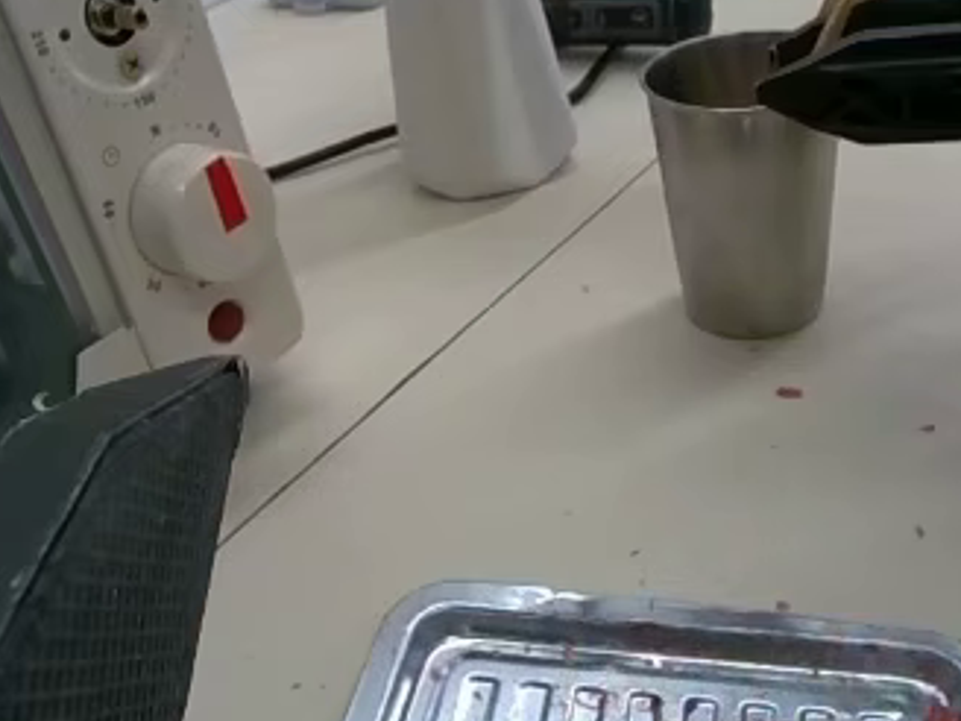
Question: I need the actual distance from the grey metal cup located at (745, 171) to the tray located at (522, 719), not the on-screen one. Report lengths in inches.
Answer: approximately 6.9 in

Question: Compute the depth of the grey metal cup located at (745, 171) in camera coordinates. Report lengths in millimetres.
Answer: approximately 351 mm

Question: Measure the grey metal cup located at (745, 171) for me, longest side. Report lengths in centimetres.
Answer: approximately 10.1 cm

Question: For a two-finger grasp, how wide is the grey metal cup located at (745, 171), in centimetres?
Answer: approximately 5.4 cm

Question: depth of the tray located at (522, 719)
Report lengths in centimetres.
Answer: approximately 26.3 cm

